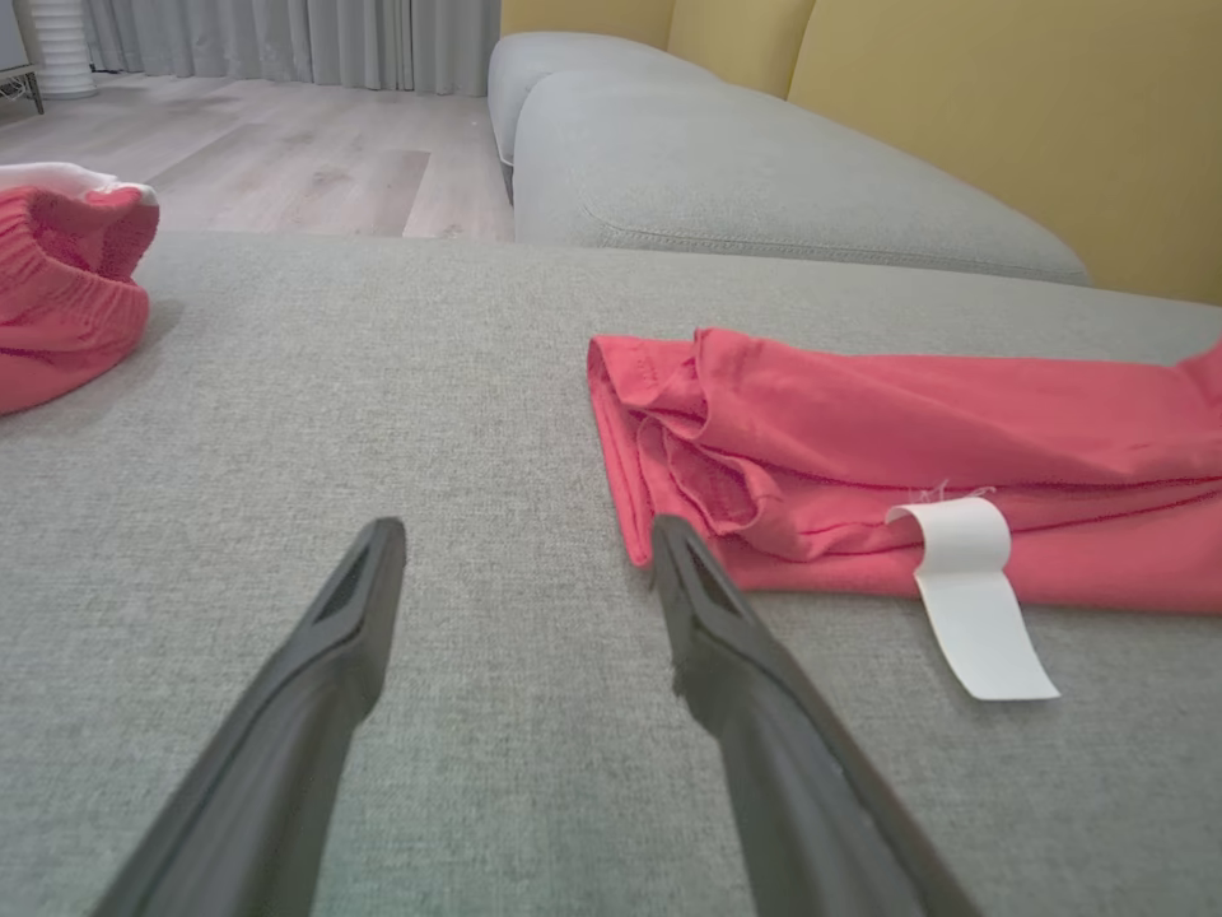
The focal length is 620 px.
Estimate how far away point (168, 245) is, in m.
0.333
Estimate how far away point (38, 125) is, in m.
2.085
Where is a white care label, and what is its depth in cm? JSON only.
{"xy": [968, 596], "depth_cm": 16.0}
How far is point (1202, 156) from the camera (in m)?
0.565
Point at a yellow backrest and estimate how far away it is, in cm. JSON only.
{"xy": [1132, 112], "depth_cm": 62.9}
